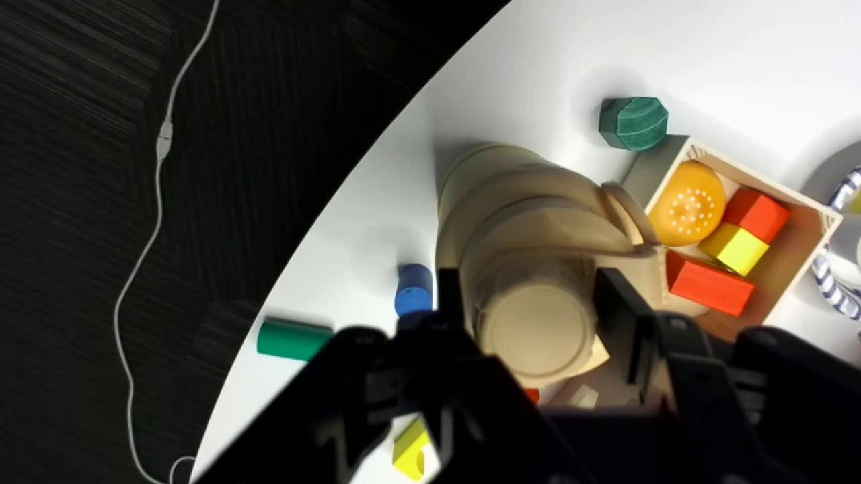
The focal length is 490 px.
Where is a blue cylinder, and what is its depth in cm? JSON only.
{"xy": [414, 288], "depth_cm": 37.4}
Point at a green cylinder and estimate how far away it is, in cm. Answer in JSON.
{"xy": [292, 338], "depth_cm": 42.2}
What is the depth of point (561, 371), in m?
0.16
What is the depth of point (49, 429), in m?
1.35
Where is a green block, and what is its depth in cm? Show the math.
Position in the image: (634, 124)
Endpoints: (599, 122), (667, 125)
Span in pixels = sqrt((667 - 599)^2 + (125 - 122)^2) = 68 px
True span ≈ 5.0 cm
Distance from the camera = focal length * true span / span in pixels = 490 * 5.0 / 68 = 36.0 cm
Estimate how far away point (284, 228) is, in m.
1.22
